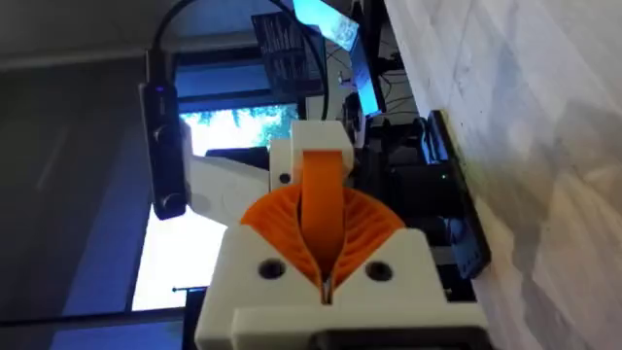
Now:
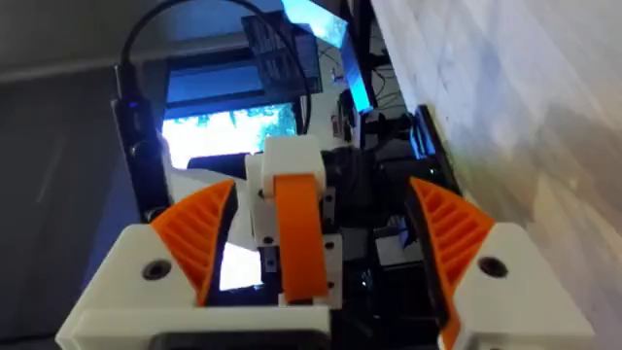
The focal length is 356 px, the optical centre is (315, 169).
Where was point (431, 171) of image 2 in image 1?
[443, 177]
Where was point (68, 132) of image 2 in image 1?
[72, 122]
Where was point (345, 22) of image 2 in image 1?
[357, 25]
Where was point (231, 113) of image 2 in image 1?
[234, 111]
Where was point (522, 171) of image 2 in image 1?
[537, 177]
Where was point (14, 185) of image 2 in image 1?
[15, 172]
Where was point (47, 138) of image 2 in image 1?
[50, 127]
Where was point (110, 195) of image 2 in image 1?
[110, 187]
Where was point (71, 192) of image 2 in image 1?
[72, 182]
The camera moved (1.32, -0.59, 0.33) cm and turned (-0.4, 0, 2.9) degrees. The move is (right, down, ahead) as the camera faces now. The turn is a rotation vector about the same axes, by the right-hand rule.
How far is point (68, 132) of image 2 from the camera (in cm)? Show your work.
Match in image 1: (72, 122)
Lens distortion: small
With the camera's turn undone = (72, 122) rotated by (0.4, 0, -2.9) degrees = (70, 132)
Parallax in x = 70 - 68 = 2 px, too small to triangulate
Estimated depth: about 278.2 cm
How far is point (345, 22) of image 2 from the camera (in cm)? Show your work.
Match in image 1: (357, 25)
Lens distortion: small
With the camera's turn undone = (357, 25) rotated by (0.4, 0, -2.9) degrees = (350, 20)
Parallax in x = 350 - 345 = 5 px, too small to triangulate
Estimated depth: about 91.0 cm
